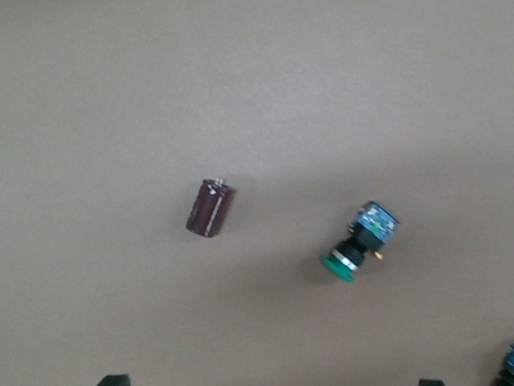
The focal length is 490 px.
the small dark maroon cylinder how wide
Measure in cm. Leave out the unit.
3.2
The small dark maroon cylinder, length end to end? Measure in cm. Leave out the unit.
5.8
